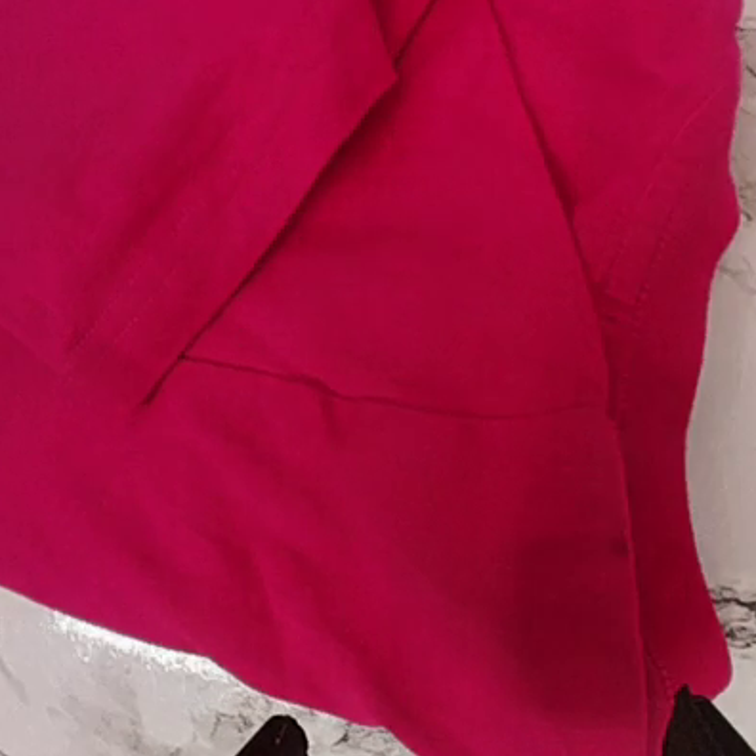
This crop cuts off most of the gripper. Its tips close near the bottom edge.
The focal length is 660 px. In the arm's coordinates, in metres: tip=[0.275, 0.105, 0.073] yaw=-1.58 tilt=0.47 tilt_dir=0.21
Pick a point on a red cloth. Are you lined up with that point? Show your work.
Red cloth: at (289, 277)
Spot straight below the gripper: (494, 657)
Gap right in the image ≈ -0.051 m
Gap up in the image ≈ 0.087 m
Image right, in the arm's axes = (cos(yaw), sin(yaw)) = (cos(-1.58), sin(-1.58)) = (-0.009, -1.000)
Image up, in the arm's axes = (-sin(yaw), cos(yaw)) = (1.000, -0.009)
Move = gap right · image right + gap up · image up = -0.051 · (-0.009, -1.000) + 0.087 · (1.000, -0.009) = (0.087, 0.050) m
New position = tip + move = (0.275, 0.105) + (0.087, 0.050) = (0.362, 0.155) m
Length of the move = √(0.087² + 0.050²) = 0.100 m
Lined up (within 0.02 m)? 0.100 ≥ 0.02, so no
